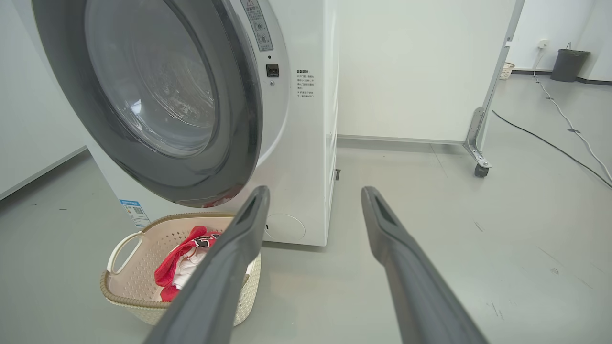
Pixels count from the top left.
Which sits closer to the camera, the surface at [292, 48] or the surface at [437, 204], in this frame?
the surface at [292, 48]
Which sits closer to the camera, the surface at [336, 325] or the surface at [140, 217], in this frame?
the surface at [336, 325]
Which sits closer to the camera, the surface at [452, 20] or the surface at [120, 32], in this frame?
the surface at [120, 32]
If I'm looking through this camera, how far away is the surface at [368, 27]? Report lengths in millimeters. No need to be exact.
approx. 804 millimetres
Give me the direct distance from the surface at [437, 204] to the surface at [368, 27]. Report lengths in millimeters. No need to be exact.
approx. 657 millimetres
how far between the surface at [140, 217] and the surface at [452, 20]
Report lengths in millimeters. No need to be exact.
approx. 1165 millimetres
